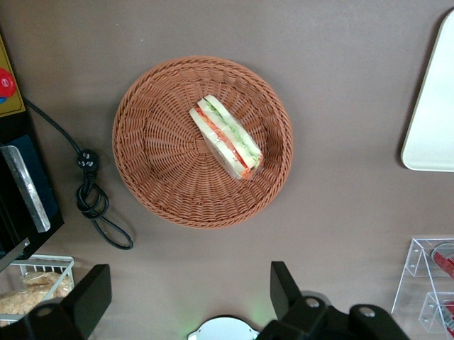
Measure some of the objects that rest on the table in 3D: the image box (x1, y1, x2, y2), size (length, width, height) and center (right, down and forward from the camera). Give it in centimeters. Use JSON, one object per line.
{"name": "black power cord", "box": [23, 98, 133, 250], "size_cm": [31.8, 8.6, 3.1], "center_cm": [-26.4, 1.0, 51.4]}

